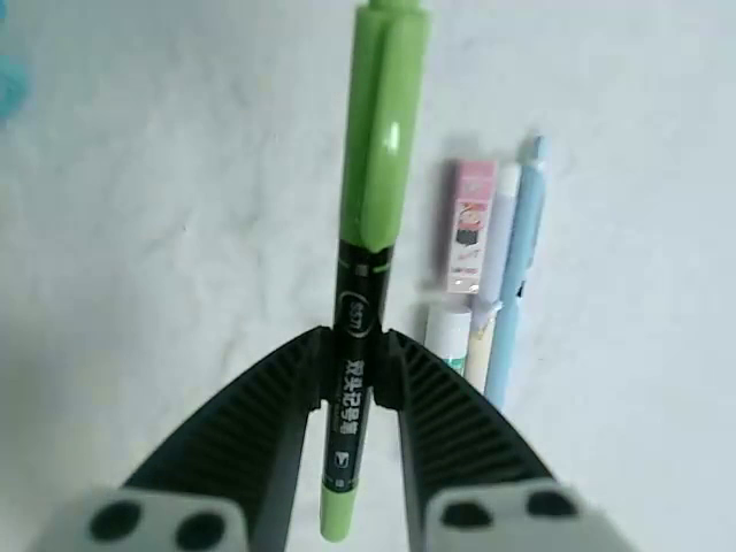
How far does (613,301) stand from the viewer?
0.253 m

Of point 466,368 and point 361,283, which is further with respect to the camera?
point 466,368

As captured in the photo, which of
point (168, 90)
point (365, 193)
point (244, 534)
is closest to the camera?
point (244, 534)

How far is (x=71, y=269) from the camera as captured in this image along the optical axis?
0.765 ft

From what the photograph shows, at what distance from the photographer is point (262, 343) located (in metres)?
0.246

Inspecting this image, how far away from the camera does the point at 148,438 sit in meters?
0.254

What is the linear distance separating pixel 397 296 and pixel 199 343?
9.6 centimetres

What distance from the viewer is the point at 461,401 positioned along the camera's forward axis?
11.0 cm

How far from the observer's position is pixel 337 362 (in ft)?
0.436

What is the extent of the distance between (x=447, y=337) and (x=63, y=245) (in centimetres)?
17.6

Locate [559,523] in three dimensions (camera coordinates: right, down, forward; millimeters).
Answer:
(26, 36, 75)

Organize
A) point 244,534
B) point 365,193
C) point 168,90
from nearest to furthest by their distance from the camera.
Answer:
point 244,534 → point 365,193 → point 168,90

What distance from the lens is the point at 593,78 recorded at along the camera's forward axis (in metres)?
0.226

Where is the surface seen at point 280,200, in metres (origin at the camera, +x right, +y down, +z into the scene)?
(-0.044, -0.034, 0.231)

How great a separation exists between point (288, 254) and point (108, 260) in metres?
0.080

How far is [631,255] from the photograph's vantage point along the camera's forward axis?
248 mm

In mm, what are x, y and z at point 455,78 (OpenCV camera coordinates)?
(33, -84, 222)

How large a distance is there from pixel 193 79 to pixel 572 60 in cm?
16.0

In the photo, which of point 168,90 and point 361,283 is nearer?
point 361,283

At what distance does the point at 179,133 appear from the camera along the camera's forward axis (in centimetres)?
22.2

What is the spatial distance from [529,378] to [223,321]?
0.498 feet

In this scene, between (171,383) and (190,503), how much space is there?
0.187 meters

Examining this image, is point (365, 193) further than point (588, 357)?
No
